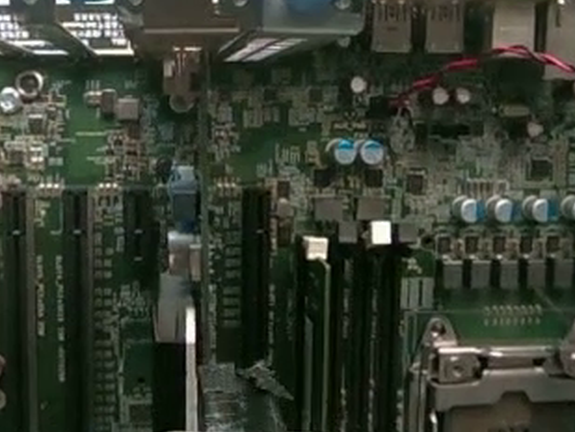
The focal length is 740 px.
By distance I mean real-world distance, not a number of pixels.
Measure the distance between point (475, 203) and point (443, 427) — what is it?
0.083 meters

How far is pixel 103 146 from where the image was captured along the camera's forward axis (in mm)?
246

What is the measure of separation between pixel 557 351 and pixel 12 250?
0.653 feet

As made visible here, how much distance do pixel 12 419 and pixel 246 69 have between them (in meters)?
0.148

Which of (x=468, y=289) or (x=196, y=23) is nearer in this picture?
(x=196, y=23)

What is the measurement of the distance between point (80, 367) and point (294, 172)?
0.102 meters

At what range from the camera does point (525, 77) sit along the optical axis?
268 millimetres

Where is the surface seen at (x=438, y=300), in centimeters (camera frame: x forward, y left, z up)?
(27.5, -5.4, -3.0)

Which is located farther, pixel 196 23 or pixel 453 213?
pixel 453 213

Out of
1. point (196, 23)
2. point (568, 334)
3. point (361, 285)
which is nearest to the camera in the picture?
point (196, 23)

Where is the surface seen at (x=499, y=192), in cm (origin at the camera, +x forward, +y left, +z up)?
(27.3, -7.5, 0.9)

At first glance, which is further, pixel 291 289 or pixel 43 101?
pixel 291 289

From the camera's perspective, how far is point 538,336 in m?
0.283

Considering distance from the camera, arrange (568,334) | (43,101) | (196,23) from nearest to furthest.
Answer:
(196,23) → (43,101) → (568,334)

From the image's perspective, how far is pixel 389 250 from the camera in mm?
257

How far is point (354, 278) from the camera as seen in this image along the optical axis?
0.863 feet

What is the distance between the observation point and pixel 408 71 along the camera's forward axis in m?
0.257

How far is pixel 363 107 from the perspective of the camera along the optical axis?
0.850 ft

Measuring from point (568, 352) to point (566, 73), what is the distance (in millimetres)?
107

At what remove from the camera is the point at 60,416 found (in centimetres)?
25.6

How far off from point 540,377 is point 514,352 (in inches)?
0.54

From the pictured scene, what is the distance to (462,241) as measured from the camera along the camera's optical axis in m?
0.273

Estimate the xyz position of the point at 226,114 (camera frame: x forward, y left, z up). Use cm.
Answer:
(25.2, 2.2, 3.5)
